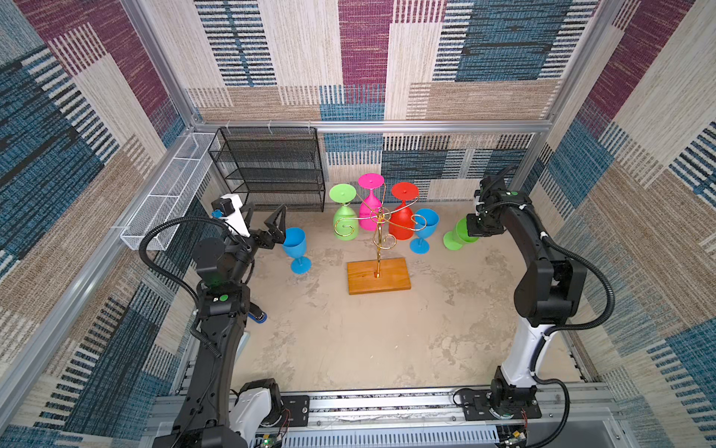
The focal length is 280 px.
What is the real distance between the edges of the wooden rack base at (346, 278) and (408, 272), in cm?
22.0
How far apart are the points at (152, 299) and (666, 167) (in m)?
1.274
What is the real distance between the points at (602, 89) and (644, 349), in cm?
67.1
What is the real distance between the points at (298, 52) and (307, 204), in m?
0.601
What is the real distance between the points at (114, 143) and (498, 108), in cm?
108.7
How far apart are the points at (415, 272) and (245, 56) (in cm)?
85.5
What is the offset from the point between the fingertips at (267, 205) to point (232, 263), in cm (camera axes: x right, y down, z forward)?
-2.4, 12.5, -13.4
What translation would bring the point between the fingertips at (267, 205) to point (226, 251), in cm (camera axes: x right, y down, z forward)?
-2.0, 10.0, -16.6
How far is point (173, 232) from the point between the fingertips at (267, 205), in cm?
25.3
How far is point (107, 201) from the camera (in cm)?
63.8
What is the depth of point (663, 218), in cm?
61.7
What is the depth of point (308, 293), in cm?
97.2
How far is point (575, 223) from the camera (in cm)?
87.5
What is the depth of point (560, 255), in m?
0.517
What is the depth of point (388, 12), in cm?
72.1
